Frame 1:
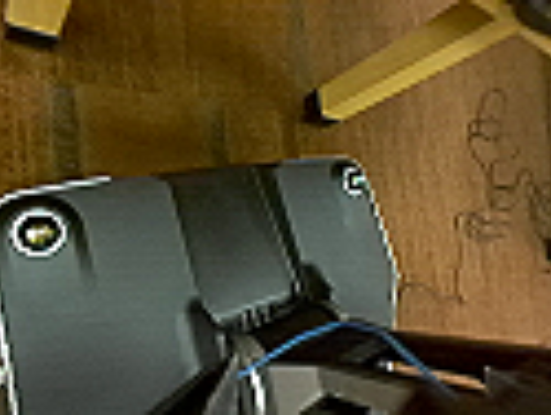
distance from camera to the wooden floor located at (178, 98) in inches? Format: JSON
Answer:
{"estimate_in": 35.6}
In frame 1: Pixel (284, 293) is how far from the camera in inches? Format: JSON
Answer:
{"estimate_in": 25.8}
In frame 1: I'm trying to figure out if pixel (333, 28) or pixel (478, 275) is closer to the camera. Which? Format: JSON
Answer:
{"estimate": "pixel (333, 28)"}
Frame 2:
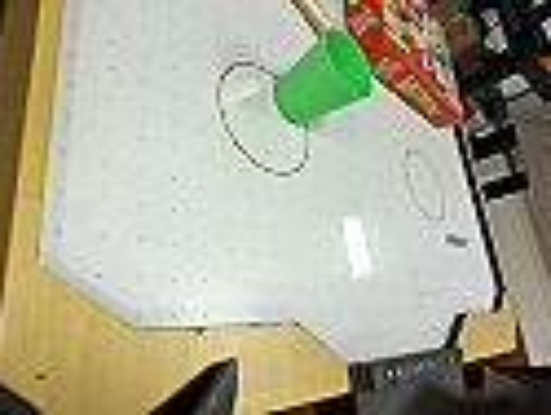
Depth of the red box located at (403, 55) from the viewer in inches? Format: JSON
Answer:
{"estimate_in": 23.8}
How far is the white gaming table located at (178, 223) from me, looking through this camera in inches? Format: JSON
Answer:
{"estimate_in": 12.4}
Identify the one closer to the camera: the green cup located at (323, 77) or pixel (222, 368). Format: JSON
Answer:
{"estimate": "pixel (222, 368)"}
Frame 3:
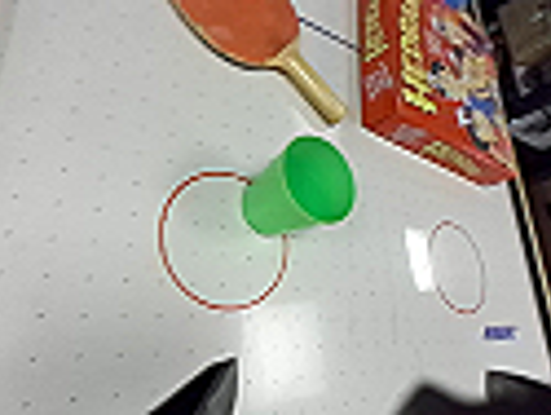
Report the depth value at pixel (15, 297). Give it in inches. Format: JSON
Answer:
{"estimate_in": 10.5}
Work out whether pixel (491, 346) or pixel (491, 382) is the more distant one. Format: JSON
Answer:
{"estimate": "pixel (491, 346)"}
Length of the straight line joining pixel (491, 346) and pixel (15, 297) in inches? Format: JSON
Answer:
{"estimate_in": 21.4}
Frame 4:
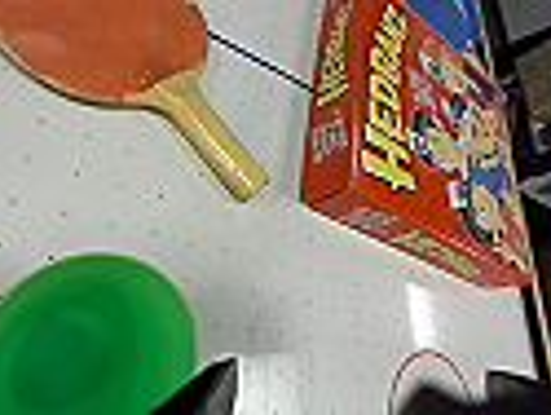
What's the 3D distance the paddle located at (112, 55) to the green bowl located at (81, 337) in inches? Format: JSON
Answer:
{"estimate_in": 7.0}
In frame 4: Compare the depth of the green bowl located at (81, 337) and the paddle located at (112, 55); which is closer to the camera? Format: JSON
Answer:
{"estimate": "green bowl"}
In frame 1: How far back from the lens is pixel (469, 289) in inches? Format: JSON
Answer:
{"estimate_in": 55.9}
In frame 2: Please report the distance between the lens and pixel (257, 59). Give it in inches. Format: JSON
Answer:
{"estimate_in": 17.3}
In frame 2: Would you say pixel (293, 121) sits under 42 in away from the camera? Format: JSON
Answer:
{"estimate": true}
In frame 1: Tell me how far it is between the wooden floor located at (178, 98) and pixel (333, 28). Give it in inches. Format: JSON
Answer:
{"estimate_in": 22.8}
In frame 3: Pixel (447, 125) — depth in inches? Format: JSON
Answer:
{"estimate_in": 20.6}
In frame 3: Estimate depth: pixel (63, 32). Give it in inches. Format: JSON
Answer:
{"estimate_in": 13.2}
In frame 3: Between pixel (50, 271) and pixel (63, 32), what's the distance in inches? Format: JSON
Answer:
{"estimate_in": 7.6}
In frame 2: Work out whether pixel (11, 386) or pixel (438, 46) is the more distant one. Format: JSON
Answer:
{"estimate": "pixel (438, 46)"}
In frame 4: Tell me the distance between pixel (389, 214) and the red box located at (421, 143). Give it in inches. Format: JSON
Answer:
{"estimate_in": 3.6}
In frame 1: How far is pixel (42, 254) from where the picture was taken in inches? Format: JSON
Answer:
{"estimate_in": 18.7}
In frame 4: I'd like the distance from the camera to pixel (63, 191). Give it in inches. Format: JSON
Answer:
{"estimate_in": 9.5}
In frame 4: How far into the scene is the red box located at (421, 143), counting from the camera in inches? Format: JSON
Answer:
{"estimate_in": 14.7}
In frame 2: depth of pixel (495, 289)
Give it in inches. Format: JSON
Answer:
{"estimate_in": 28.7}
